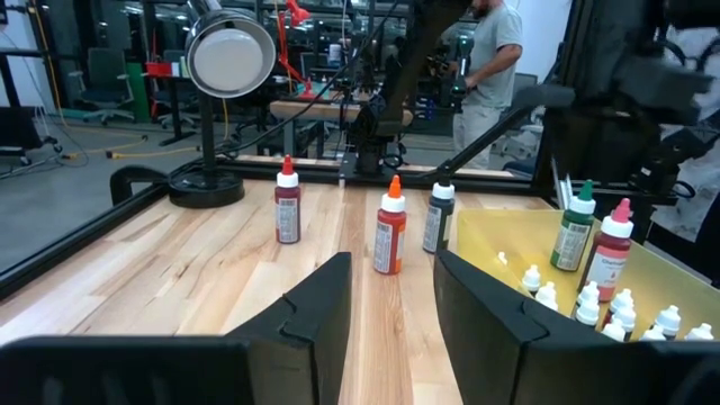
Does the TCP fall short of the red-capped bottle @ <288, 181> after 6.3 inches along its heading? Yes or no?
Yes.
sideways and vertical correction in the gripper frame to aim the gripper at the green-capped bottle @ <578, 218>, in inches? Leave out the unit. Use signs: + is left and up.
[-10.3, -4.6]
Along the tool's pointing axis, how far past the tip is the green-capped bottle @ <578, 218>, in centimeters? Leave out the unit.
32.8
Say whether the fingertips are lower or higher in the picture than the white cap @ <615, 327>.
Higher.
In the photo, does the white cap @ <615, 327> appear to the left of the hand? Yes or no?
No.
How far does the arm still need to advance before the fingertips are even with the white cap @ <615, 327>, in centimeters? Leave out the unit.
16.7
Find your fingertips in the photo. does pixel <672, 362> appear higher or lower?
Lower.
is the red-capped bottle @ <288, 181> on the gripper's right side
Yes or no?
No.
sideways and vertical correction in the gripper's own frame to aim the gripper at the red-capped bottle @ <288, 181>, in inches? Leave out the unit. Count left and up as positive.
[4.3, -3.1]
